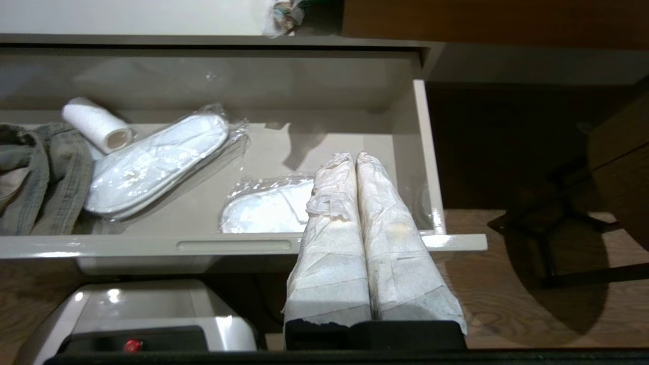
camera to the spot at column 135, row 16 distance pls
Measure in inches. 17.4 inches
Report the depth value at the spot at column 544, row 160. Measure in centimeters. 105.1 centimeters
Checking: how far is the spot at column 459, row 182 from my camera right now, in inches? 39.7 inches
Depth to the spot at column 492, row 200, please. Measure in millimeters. 994 millimeters
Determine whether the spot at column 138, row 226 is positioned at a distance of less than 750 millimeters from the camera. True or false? True
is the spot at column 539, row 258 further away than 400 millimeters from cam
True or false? True
